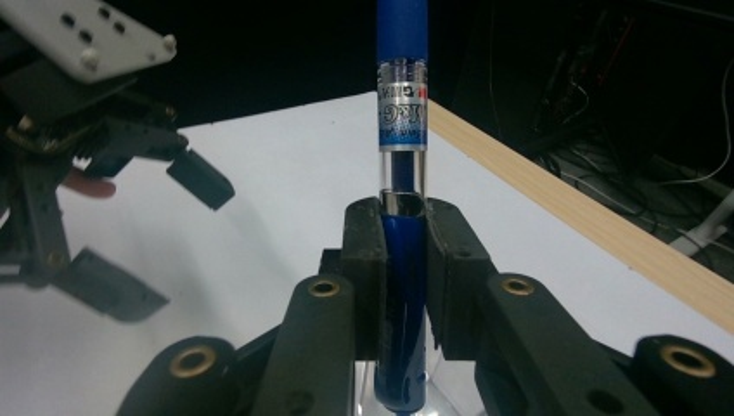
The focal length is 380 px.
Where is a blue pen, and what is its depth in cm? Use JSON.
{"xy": [400, 28], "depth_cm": 9.0}
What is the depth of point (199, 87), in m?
0.571
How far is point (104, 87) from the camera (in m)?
0.160
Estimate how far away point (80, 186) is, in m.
0.233
